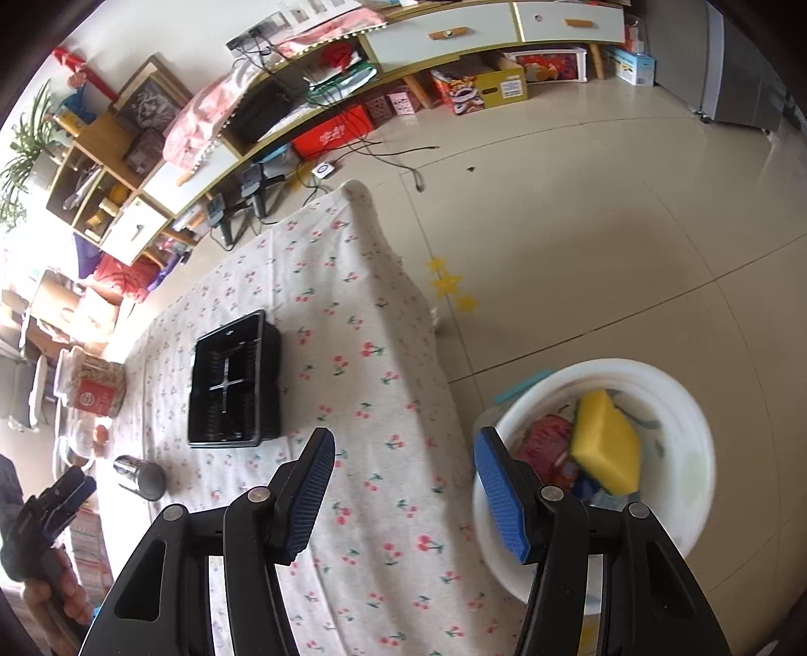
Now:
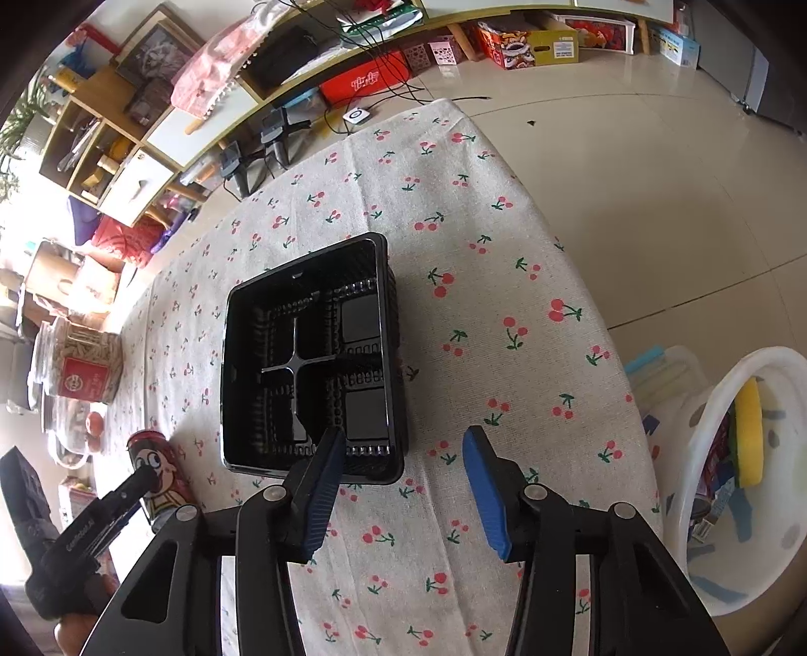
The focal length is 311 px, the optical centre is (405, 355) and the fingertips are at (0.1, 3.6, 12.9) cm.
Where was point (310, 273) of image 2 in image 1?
[237, 332]
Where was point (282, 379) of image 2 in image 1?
[222, 394]
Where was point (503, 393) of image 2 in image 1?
[328, 402]
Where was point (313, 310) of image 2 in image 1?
[240, 353]
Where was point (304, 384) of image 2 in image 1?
[230, 396]
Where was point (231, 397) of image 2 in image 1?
[194, 406]
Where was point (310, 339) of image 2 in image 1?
[237, 370]
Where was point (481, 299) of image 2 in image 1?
[324, 345]
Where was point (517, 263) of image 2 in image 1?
[350, 319]
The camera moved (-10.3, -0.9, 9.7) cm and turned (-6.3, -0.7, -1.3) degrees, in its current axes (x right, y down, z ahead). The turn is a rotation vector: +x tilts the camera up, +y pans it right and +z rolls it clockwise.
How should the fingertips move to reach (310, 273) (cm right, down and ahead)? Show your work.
In image 1: (237, 332)
Lens distortion: too large to triangulate
Depth ≈ 16.3 cm
Right of the camera ≈ -5.3 cm
Down from the camera ≈ -4.5 cm
Offset = (right, down, depth) − fingertips = (-5.3, -4.5, 16.3) − (0.1, 3.6, 12.9) = (-5.4, -8.1, 3.4) cm
Is that point where the fingertips would close? no
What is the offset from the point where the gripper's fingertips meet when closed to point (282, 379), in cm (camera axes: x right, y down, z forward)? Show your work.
In image 1: (222, 394)
Lens distortion: too large to triangulate
Depth ≈ 16.6 cm
Right of the camera ≈ -7.0 cm
Down from the camera ≈ 1.4 cm
Offset = (right, down, depth) − fingertips = (-7.0, 1.4, 16.6) − (0.1, 3.6, 12.9) = (-7.1, -2.2, 3.7) cm
Is that point where the fingertips would close? no
